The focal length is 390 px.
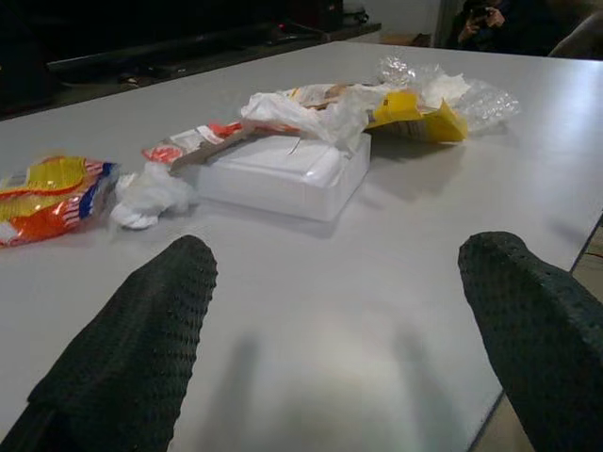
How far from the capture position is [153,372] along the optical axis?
0.065 m

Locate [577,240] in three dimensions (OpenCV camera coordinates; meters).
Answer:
(0.177, 0.009, 0.246)

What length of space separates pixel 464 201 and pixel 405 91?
0.348 ft

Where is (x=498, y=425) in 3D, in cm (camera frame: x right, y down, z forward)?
(7.9, 8.1, 15.4)

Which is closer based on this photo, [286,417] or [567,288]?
[567,288]

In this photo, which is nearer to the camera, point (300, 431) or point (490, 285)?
point (490, 285)

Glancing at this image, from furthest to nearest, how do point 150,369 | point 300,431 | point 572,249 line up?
1. point 572,249
2. point 300,431
3. point 150,369

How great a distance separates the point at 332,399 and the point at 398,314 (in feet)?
0.198

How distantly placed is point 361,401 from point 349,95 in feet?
0.810

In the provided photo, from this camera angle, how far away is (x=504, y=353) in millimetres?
82

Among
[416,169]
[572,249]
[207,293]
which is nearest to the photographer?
[207,293]

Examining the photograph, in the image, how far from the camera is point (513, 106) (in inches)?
15.73

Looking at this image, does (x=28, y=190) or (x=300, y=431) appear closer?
(x=300, y=431)

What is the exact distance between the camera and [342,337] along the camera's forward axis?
0.192m

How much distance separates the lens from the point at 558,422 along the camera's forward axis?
0.211ft

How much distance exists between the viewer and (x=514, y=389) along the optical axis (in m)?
0.078

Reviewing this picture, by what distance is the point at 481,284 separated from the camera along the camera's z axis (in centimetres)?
9.1

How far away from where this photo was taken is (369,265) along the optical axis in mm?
237

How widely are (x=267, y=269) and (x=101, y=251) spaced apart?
120 millimetres

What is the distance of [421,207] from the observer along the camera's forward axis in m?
0.288

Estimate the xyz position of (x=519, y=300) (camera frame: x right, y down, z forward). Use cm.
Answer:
(4.3, 1.5, 7.6)

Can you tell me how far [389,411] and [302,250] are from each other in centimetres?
11.7

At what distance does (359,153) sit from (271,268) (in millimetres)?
146
